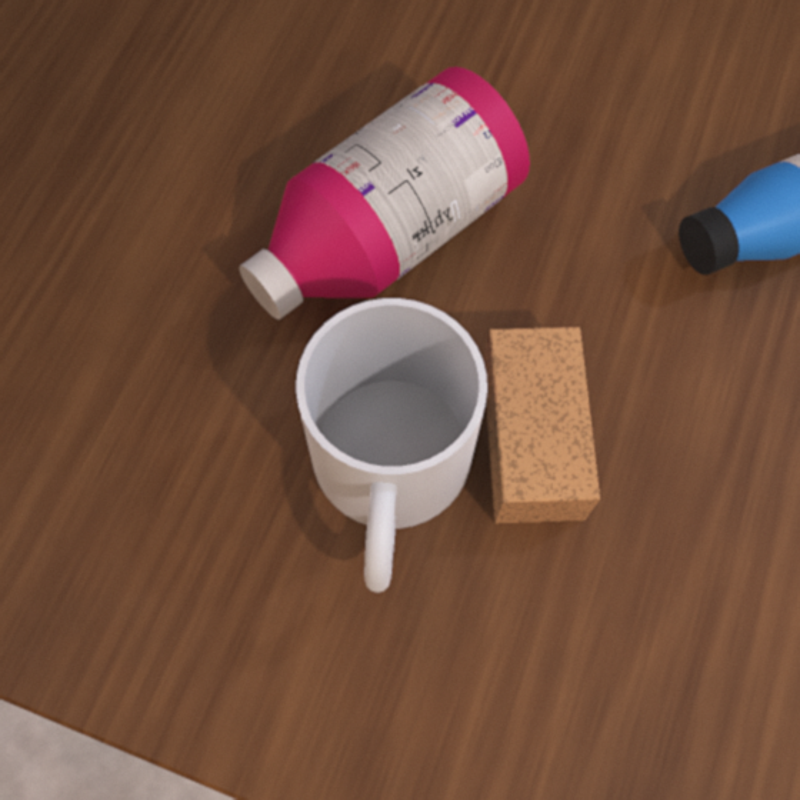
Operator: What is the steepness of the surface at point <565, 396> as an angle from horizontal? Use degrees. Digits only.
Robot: 0
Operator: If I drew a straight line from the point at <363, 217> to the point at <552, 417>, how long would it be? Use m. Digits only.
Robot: 0.120
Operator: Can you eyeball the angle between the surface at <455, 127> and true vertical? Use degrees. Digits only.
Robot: 76
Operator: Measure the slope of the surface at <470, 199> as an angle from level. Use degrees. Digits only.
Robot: 71
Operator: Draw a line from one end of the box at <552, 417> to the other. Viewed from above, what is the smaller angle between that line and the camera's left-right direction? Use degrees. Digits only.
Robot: 88
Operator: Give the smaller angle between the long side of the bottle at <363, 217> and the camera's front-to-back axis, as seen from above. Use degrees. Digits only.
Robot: 47
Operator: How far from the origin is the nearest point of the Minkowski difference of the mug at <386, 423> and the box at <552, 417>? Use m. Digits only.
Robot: 0.009
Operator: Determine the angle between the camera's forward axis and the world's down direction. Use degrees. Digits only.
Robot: 22
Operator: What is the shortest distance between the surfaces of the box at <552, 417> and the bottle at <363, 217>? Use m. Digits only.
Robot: 0.050
